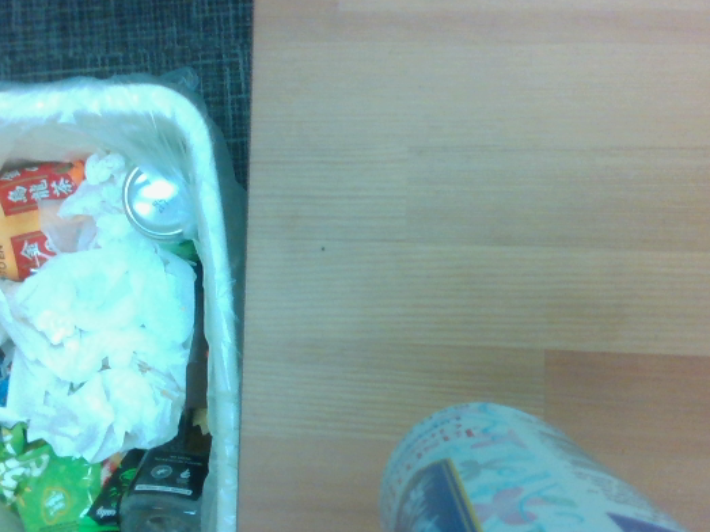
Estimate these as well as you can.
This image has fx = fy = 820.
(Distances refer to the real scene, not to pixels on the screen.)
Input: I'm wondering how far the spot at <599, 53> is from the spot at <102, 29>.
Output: 728 mm
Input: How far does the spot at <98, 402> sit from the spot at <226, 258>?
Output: 158 mm
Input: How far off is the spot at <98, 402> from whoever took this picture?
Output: 540 mm
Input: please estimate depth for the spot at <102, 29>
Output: 936 mm
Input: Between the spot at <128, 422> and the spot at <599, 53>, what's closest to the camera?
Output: the spot at <599, 53>
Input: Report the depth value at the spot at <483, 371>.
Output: 352 mm
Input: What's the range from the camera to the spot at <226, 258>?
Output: 457 mm
